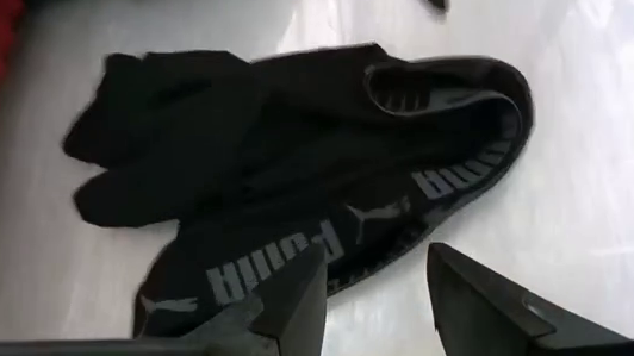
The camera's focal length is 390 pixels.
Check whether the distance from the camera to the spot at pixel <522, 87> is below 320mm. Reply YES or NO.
YES.
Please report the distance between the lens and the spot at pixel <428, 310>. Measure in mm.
209mm.
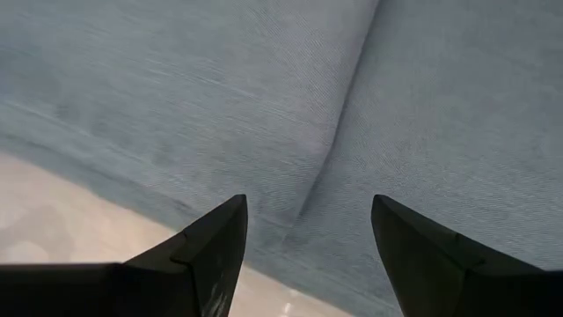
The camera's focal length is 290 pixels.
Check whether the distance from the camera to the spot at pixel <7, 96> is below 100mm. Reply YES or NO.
NO.
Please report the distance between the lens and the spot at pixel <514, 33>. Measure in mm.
127mm.
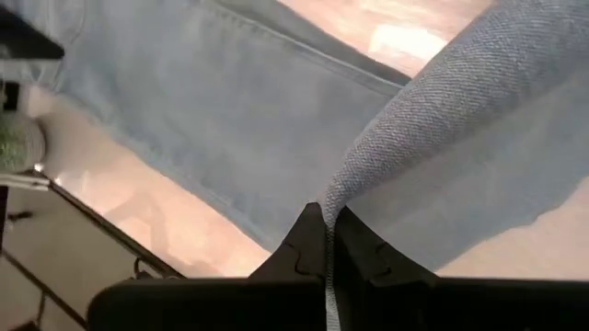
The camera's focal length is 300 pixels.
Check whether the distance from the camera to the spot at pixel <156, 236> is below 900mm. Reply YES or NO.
YES.
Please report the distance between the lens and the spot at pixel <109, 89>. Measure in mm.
401mm.
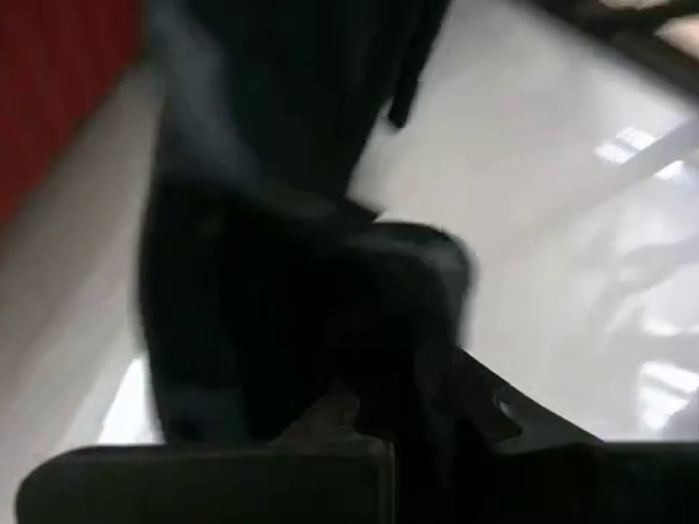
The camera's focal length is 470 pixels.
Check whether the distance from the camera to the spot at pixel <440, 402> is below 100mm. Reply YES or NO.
YES.
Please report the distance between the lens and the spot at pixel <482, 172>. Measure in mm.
482mm.
